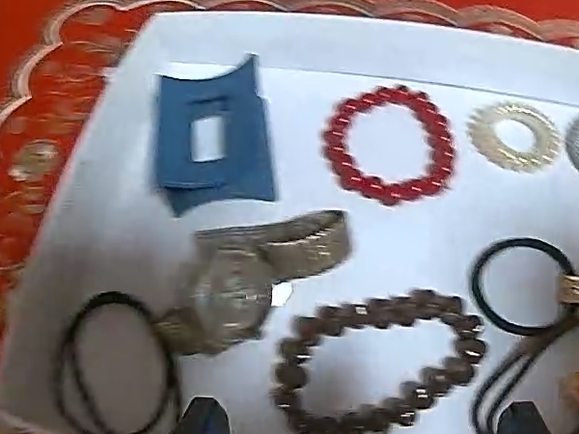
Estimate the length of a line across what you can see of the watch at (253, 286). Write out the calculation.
Physical size ≈ 4.1 cm
Edges: (243, 227), (261, 329)
Size in pixels = sqrt((261 - 243)^2 + (329 - 227)^2) = 104 px
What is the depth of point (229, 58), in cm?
29.0
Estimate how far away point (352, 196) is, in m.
0.26
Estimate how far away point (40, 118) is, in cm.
28.1
